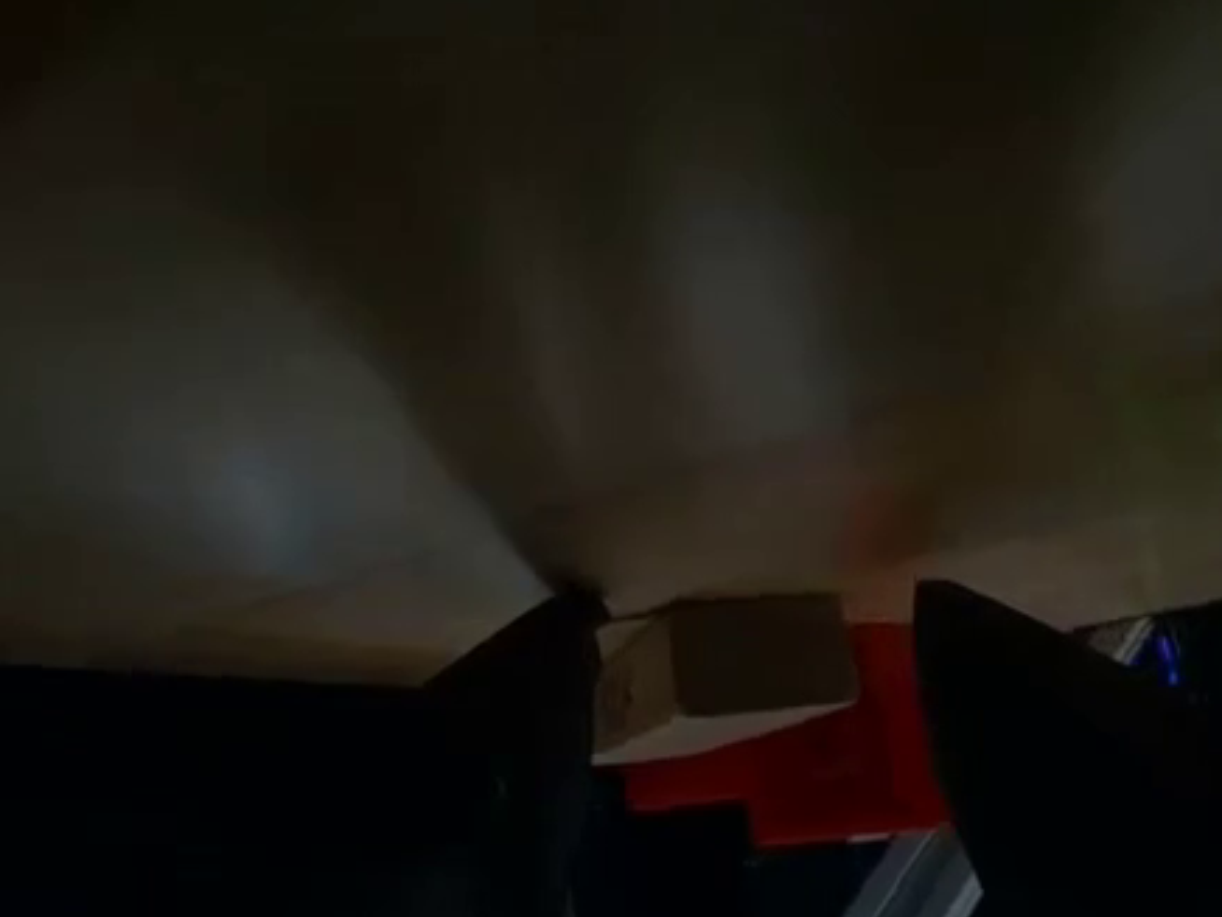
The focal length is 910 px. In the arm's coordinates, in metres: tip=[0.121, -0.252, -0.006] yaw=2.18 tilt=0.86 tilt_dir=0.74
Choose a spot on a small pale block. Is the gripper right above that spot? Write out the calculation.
Small pale block: at (755, 660)
Spot straight below the gripper: (754, 588)
Offset right in the picture ≈ 0.000 m
Offset up in the picture ≈ -0.007 m
Picture right, in the arm's axes = (cos(yaw), sin(yaw)) = (cos(2.18), sin(2.18)) = (-0.572, 0.820)
Picture up, in the arm's axes = (-sin(yaw), cos(yaw)) = (-0.820, -0.572)
Move = offset right · picture right + offset up · picture up = 0.000 · (-0.572, 0.820) + (-0.007) · (-0.820, -0.572) = (0.006, 0.004) m
Target = tip + move = (0.121, -0.252) + (0.006, 0.004) = (0.127, -0.248) m
Distance to move = √(0.006² + 0.004²) = 0.007 m
Lined up (within 0.02 m)? 0.007 < 0.02, so yes
